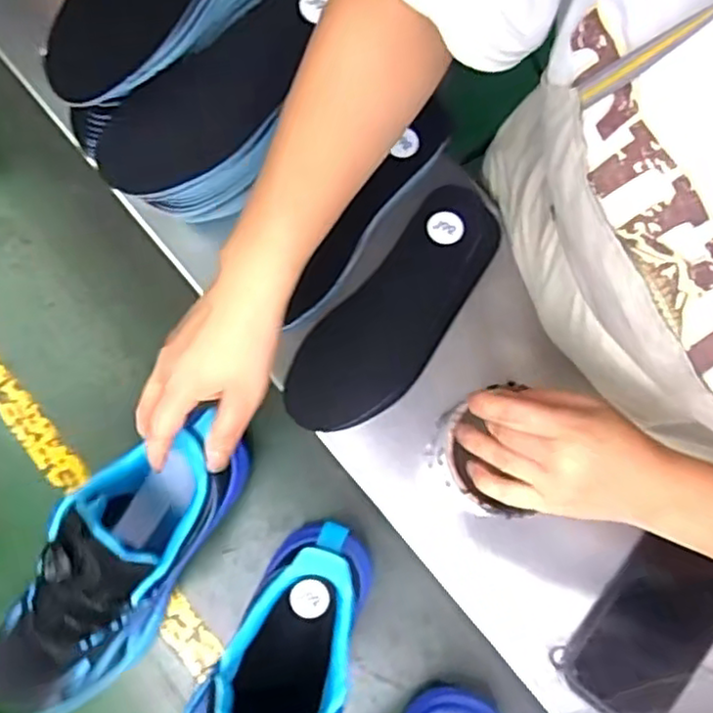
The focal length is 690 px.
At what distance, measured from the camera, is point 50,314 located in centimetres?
59.5

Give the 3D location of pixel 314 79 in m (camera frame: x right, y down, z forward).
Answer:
(-0.022, -0.143, 0.354)

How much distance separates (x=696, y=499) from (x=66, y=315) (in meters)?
0.51

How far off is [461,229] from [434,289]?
5.4 centimetres

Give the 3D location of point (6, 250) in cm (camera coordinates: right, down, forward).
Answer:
(-30.7, -9.3, 60.4)

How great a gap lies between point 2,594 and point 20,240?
29.9 centimetres

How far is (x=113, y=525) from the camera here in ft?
1.73

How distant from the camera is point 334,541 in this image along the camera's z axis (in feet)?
1.50

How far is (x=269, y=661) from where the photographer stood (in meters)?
0.51

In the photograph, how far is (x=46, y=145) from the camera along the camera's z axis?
653 mm

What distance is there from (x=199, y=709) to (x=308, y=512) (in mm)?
162

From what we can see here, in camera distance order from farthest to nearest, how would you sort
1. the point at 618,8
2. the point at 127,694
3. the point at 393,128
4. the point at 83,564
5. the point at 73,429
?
the point at 73,429 → the point at 127,694 → the point at 83,564 → the point at 393,128 → the point at 618,8

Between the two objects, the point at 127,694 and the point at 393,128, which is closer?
the point at 393,128

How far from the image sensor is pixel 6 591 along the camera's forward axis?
1.836 ft

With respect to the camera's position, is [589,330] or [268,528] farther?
[268,528]

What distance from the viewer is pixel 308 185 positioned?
0.37m

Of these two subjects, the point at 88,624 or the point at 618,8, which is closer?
the point at 618,8

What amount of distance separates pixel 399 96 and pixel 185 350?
0.18m

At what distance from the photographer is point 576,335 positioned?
1.579 feet

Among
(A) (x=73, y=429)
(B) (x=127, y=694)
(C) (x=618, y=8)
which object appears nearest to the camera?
(C) (x=618, y=8)

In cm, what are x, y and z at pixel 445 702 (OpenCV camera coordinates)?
(6.5, 25.1, 49.7)

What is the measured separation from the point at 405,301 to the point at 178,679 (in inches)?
13.62

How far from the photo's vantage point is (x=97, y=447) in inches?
30.15
